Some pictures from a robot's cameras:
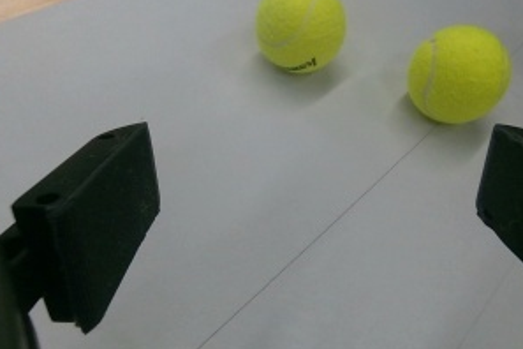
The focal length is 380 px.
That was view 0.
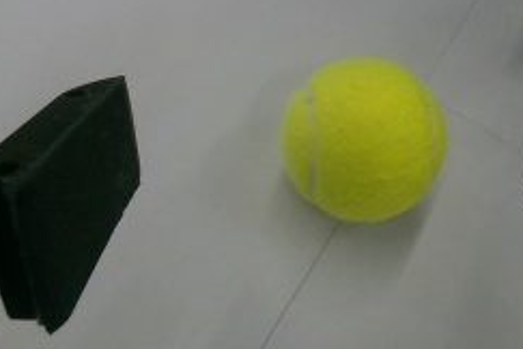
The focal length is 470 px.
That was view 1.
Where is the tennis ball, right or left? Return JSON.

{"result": "right"}

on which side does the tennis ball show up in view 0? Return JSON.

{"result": "right"}

